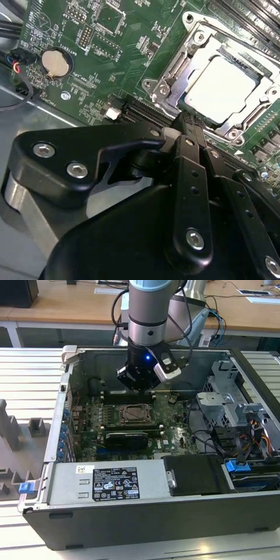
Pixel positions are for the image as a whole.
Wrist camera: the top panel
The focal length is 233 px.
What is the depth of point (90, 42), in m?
0.17
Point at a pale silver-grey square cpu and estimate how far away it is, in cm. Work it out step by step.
Pixel: (222, 88)
Opposite edges: (202, 113), (237, 67)
Size in pixels = sqrt((237 - 202)^2 + (113 - 67)^2) = 58 px
True size: about 4.3 cm
Depth = focal length * true size / size in pixels = 233 * 4.3 / 58 = 17.3 cm
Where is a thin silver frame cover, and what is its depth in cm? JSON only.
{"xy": [243, 119], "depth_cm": 18.7}
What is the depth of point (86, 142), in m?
0.08
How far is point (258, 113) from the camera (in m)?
0.18
